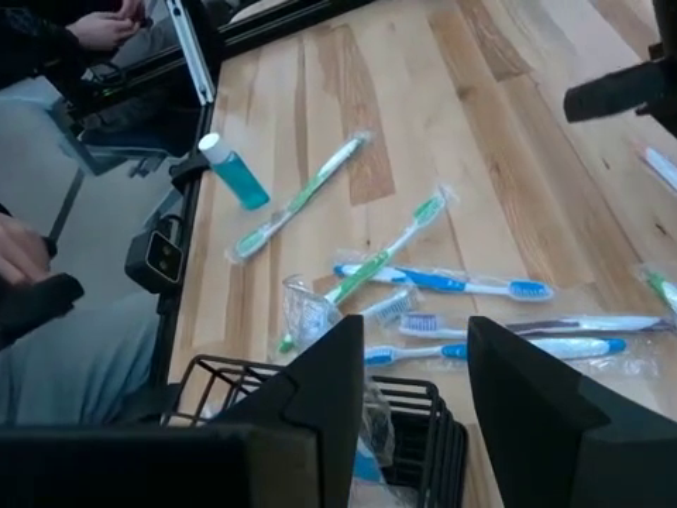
### Check if the spot at pixel (542, 48) is closer to camera than the spot at pixel (415, 345).
No

### Check if the spot at pixel (450, 274) is closer to camera than the spot at pixel (357, 69).
Yes

### What is the distance between the camera and the spot at pixel (515, 51)? A rough figure will do.
~504 millimeters

### farther from camera: the spot at pixel (676, 328) than the spot at pixel (519, 455)?
Yes

### Taking depth into account, what's the distance between the spot at pixel (415, 345) and the spot at pixel (450, 274)? A rough figure will do.
~66 millimeters

### The spot at pixel (515, 51) is how far from the spot at pixel (542, 48)? A rough figure will do.
~29 millimeters

